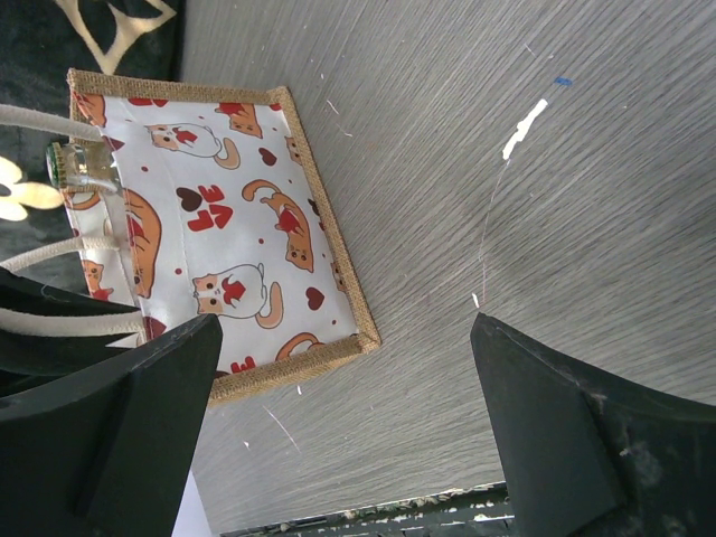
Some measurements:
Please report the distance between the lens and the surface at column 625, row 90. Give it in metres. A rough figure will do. Roughly 0.17 m.
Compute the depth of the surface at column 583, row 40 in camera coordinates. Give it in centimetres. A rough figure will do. Roughly 18 cm.
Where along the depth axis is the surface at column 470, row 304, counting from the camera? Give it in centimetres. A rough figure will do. Roughly 25 cm.
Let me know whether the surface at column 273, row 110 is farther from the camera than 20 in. No.
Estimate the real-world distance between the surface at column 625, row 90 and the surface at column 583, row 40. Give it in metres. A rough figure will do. Roughly 0.03 m.
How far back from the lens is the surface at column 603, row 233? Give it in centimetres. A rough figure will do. Roughly 19 cm.
